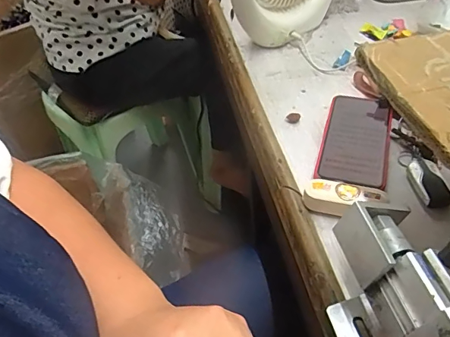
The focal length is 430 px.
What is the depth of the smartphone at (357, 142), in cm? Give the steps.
Edge pixels: (364, 98), (349, 183)
Actual span across the view ≈ 10.3 cm
Apparent span = √((364 - 349)² + (183 - 98)²) = 86 px
Distance = focal length · actual span / apparent span = 430 · 10.3 / 86 = 51.5 cm
